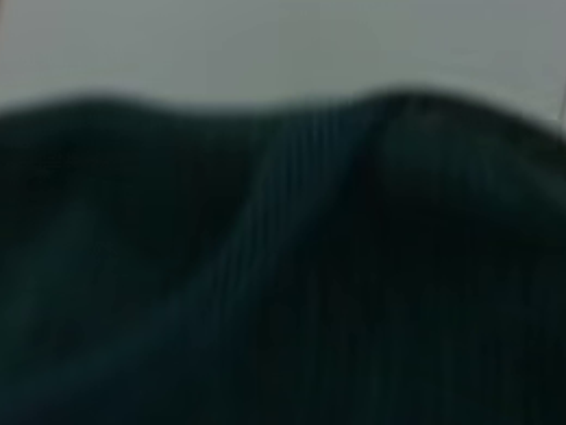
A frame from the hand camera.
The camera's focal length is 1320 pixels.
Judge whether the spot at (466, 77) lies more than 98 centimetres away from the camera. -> No.
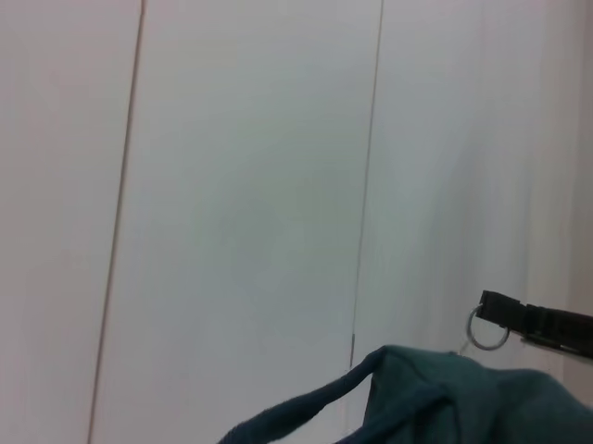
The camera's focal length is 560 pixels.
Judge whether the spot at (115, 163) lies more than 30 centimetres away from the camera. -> Yes.
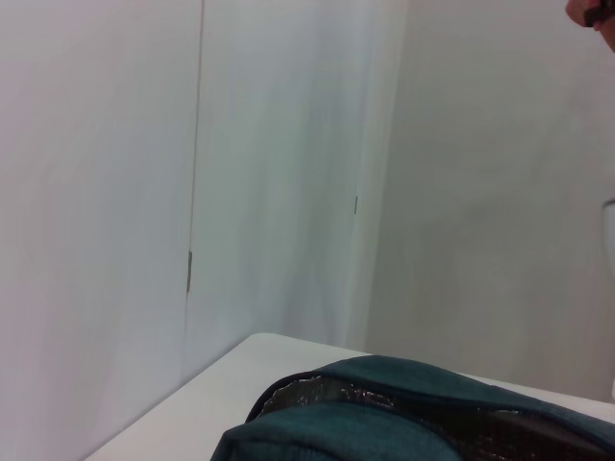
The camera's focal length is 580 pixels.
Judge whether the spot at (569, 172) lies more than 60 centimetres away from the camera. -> Yes.
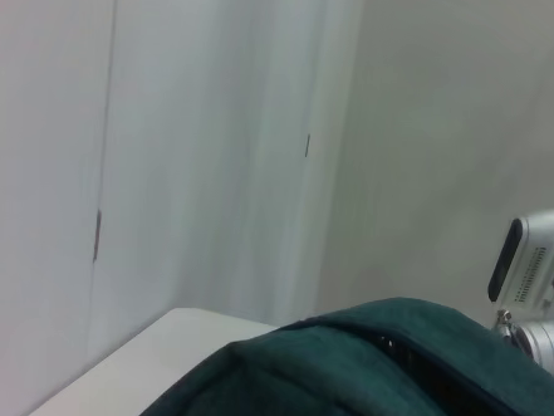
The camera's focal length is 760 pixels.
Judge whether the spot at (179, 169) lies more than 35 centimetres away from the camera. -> Yes.
